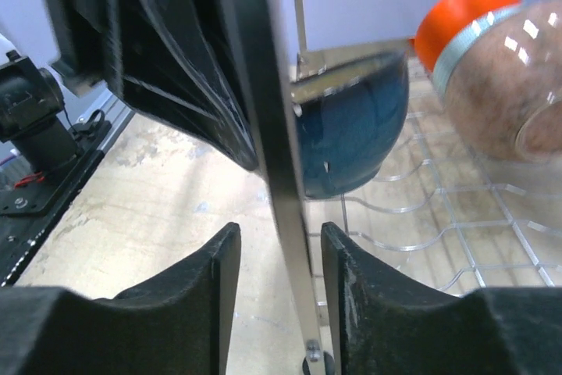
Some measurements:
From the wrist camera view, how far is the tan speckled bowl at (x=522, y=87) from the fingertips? about 202mm
